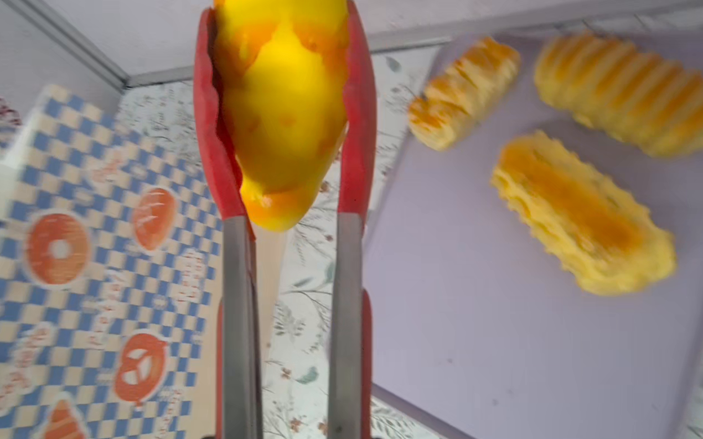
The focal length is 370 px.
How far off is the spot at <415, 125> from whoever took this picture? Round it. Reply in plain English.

It's roughly 40 cm from the lens.

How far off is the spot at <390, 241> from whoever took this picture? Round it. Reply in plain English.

It's roughly 41 cm from the lens.

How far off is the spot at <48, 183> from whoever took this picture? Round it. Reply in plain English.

It's roughly 22 cm from the lens.

